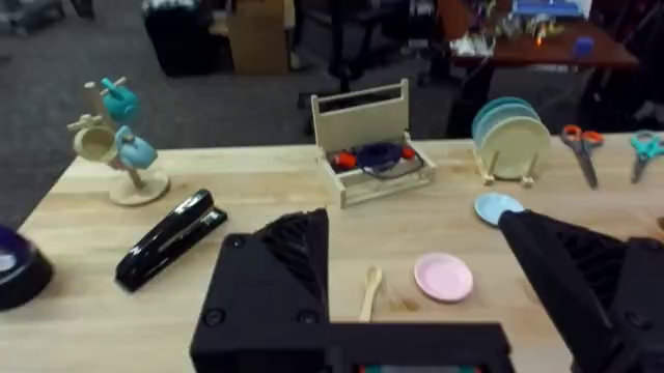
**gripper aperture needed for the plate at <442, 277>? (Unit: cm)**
8.0 cm

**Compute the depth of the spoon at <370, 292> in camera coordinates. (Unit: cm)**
51.3 cm

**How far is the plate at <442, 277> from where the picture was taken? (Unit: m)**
0.527 m

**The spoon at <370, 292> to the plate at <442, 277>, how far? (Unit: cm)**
10.4 cm

